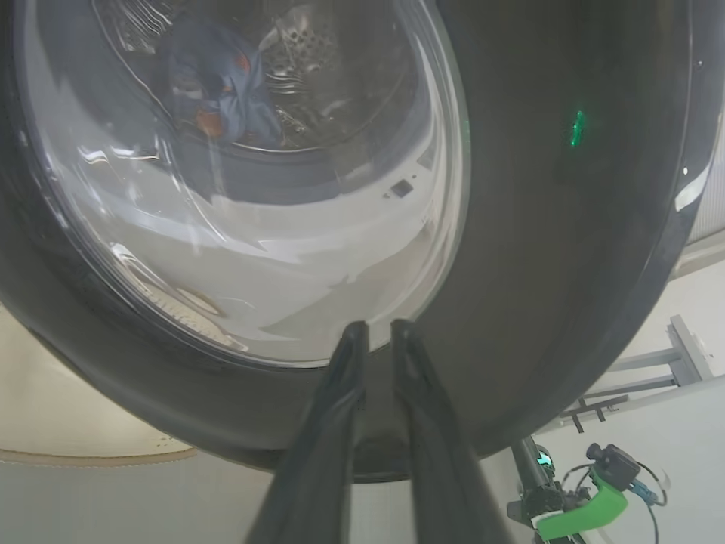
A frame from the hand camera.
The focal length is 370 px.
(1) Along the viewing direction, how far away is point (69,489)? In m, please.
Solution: About 0.434 meters
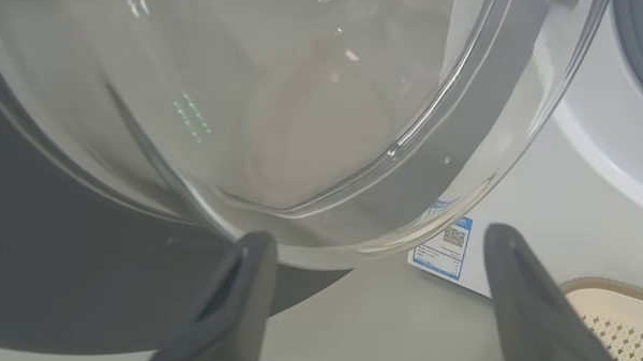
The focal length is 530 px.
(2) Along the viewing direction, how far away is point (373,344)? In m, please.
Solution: About 0.577 meters
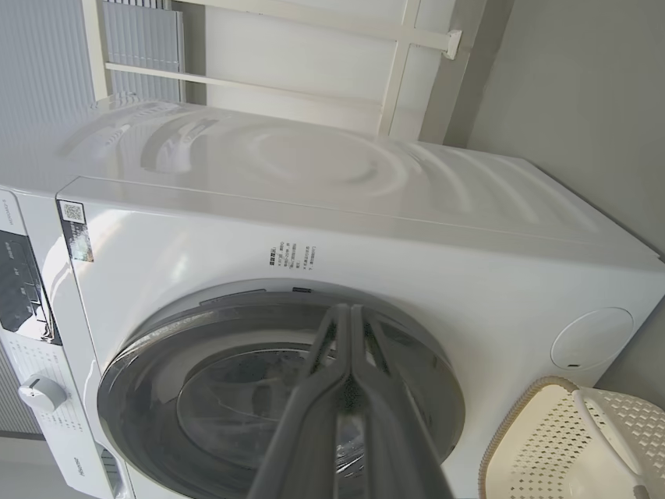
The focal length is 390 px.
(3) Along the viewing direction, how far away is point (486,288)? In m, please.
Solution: About 0.396 meters
